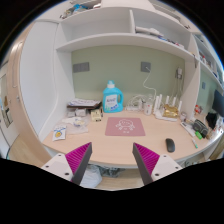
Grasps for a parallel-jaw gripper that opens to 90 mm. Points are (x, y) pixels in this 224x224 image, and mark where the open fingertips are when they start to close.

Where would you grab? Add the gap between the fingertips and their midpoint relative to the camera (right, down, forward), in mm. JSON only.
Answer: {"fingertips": [[165, 149], [175, 147]], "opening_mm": 81, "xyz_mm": [345, 218, 393]}

